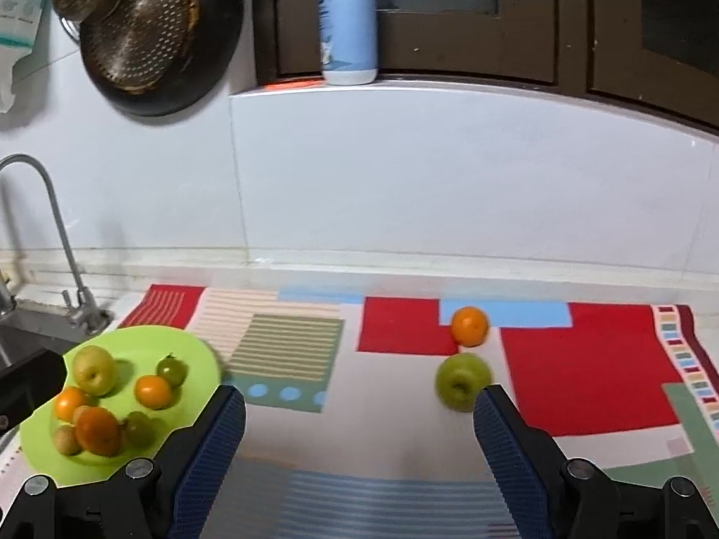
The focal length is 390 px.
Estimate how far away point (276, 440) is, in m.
0.293
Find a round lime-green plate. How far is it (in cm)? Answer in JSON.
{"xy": [137, 349], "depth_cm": 37.1}
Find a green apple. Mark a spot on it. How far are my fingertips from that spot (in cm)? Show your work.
Where the fingertips would meet: at (362, 390), depth ≈ 12.9 cm
Green apple: at (464, 374), depth ≈ 29.8 cm
Ahead = object depth - fingertip depth = 29.8 - 12.9 = 16.9 cm
Right of the fingertips ≈ 8.3 cm
Down from the fingertips ≈ 3.6 cm
Straight-line distance = √(ahead² + right² + down²) = √(16.9² + 8.3² + 3.6²) = 19.2 cm
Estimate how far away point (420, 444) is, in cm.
28.7
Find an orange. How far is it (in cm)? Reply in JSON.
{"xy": [471, 326], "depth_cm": 37.6}
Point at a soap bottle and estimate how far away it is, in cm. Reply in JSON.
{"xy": [348, 24], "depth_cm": 33.0}
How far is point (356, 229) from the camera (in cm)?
43.9
